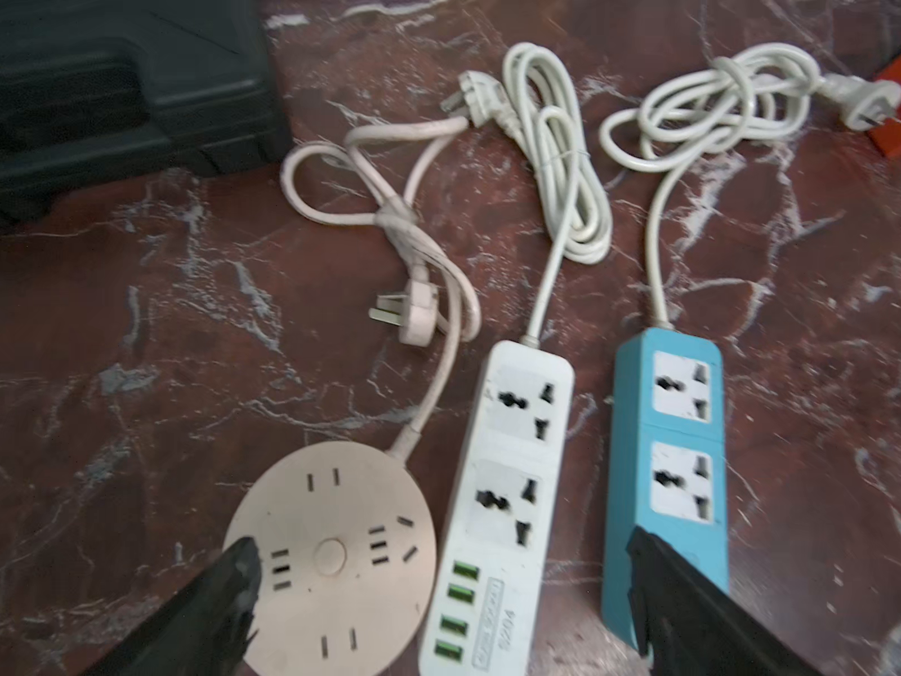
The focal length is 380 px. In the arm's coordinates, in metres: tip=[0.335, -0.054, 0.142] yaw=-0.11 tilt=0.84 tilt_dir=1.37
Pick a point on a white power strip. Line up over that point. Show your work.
White power strip: pixel (482, 611)
Spot straight below the gripper: (426, 522)
Offset right in the picture ≈ 0.027 m
Offset up in the picture ≈ -0.036 m
Picture right, in the arm's axes = (cos(yaw), sin(yaw)) = (cos(-0.11), sin(-0.11)) = (0.994, -0.110)
Picture up, in the arm's axes = (-sin(yaw), cos(yaw)) = (0.110, 0.994)
Move = offset right × picture right + offset up × picture up = 0.027 × (0.994, -0.110) + (-0.036) × (0.110, 0.994) = (0.023, -0.039) m
Target = tip + move = (0.335, -0.054) + (0.023, -0.039) = (0.358, -0.093) m
Length of the move = √(0.023² + (-0.039)²) = 0.045 m
Lined up to begin with (within 0.02 m)? 0.045 ≥ 0.02, so no
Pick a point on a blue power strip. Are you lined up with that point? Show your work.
Blue power strip: pixel (667, 452)
Spot straight below the gripper: (426, 522)
Offset right in the picture ≈ 0.131 m
Offset up in the picture ≈ 0.032 m
Picture right, in the arm's axes = (cos(yaw), sin(yaw)) = (cos(-0.11), sin(-0.11)) = (0.994, -0.110)
Picture up, in the arm's axes = (-sin(yaw), cos(yaw)) = (0.110, 0.994)
Move = offset right × picture right + offset up × picture up = 0.131 × (0.994, -0.110) + 0.032 × (0.110, 0.994) = (0.134, 0.017) m
Target = tip + move = (0.335, -0.054) + (0.134, 0.017) = (0.469, -0.037) m
Length of the move = √(0.134² + 0.017²) = 0.135 m
Lined up (within 0.02 m)? 0.135 ≥ 0.02, so no
